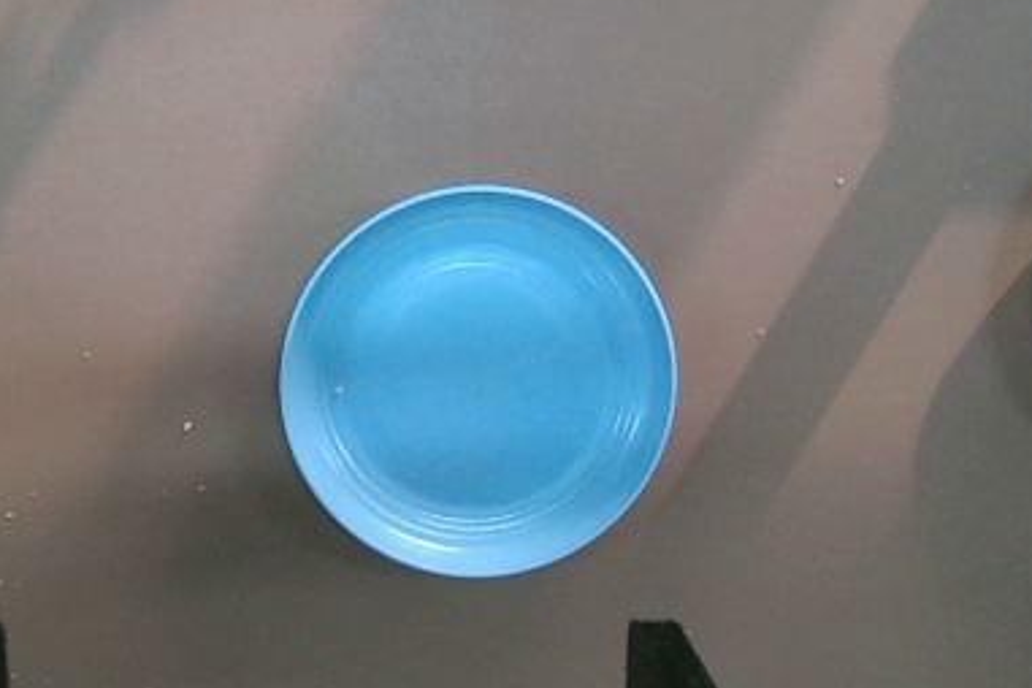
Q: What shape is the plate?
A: The plate is round.
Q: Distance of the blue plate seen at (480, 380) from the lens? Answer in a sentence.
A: The distance from the camera to the blue plate seen at (480, 380) is 54.5 cm.
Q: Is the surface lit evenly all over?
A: No, broad soft-edged shadows fall across it, with lighter patches in between.
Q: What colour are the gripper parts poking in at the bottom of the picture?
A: Black, or very dark.
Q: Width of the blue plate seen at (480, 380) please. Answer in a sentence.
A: The width of the blue plate seen at (480, 380) is 19.9 cm.
